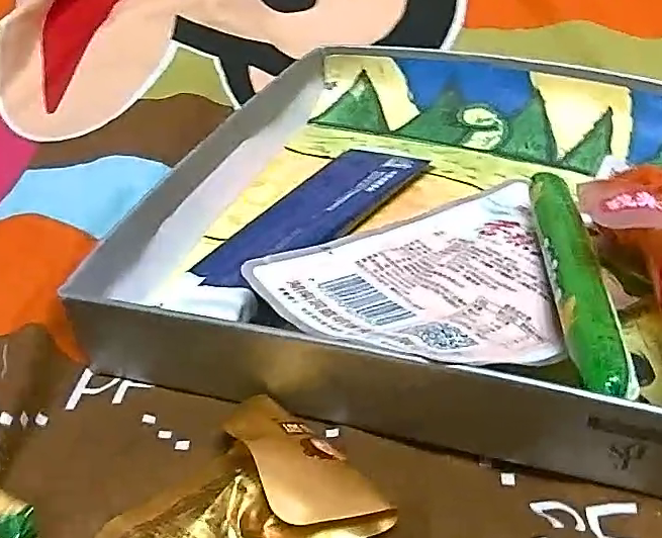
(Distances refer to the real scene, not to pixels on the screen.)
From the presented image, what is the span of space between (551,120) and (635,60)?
80mm

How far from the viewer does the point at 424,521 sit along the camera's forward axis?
188 millimetres

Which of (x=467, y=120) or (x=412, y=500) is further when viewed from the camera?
(x=467, y=120)

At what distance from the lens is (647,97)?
0.371 metres

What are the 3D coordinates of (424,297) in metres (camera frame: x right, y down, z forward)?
(0.032, 0.009, 0.262)

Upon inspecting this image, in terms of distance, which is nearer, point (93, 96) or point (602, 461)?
point (602, 461)

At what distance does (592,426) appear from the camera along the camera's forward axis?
186 mm

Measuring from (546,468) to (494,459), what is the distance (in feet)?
0.053

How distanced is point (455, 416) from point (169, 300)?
0.119 metres

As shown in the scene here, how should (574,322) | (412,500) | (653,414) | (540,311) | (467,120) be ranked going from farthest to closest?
(467,120)
(540,311)
(574,322)
(412,500)
(653,414)

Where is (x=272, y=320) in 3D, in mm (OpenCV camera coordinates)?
(-20, 17, 257)

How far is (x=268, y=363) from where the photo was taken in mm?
223

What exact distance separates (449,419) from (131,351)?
106mm

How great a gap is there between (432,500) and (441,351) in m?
0.044

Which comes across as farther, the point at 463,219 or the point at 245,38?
the point at 245,38

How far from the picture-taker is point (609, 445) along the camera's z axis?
0.187 meters

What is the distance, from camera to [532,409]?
0.193 meters

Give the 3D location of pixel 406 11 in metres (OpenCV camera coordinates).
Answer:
(0.051, -0.165, 0.461)

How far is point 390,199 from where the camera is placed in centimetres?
33.8

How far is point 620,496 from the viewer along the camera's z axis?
19.5 cm

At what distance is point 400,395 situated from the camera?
0.210 m

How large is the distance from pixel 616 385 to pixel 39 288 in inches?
8.13

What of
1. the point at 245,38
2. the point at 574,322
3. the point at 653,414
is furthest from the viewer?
the point at 245,38
